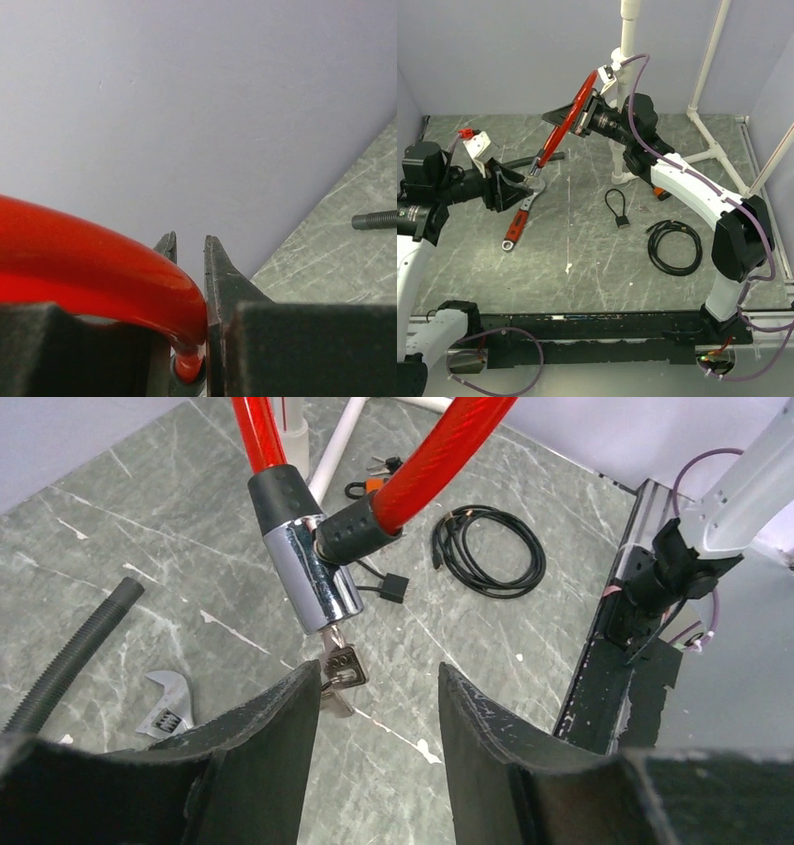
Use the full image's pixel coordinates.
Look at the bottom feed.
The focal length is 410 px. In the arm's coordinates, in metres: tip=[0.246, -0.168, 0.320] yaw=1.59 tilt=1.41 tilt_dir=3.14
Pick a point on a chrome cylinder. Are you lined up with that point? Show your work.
Chrome cylinder: at (308, 580)
Spot straight below the gripper: (344, 786)
Offset right in the image: about -0.028 m
Offset up in the image: about 0.024 m
Image right, in the arm's axes = (cos(yaw), sin(yaw)) = (cos(1.59), sin(1.59)) = (-0.019, 1.000)
Image up, in the arm's axes = (-sin(yaw), cos(yaw)) = (-1.000, -0.019)
Move = offset right * image right + offset up * image up = -0.028 * (-0.019, 1.000) + 0.024 * (-1.000, -0.019) = (-0.023, -0.028) m
Target = tip + move = (0.246, -0.168) + (-0.023, -0.028) = (0.223, -0.196) m
Distance to move = sqrt((-0.023)^2 + (-0.028)^2) = 0.036 m
Lined up (within 0.02 m)? 0.036 >= 0.02, so no
